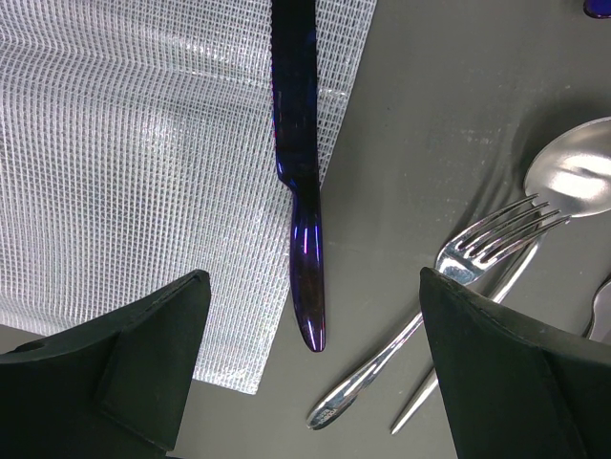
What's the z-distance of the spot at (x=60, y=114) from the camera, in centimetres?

Close to 16.9cm.

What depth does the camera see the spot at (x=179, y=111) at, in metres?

Looks like 0.166m.

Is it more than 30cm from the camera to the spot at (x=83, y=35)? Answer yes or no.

No.

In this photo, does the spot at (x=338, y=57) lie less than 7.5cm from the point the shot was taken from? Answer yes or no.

No.

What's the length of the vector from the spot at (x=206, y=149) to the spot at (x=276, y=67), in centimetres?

I get 4.9cm.

